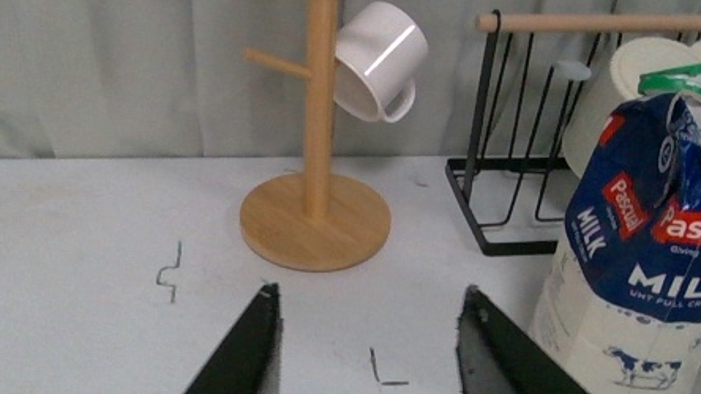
fingertip-to-cup at (x=381, y=46) distance:
387 mm
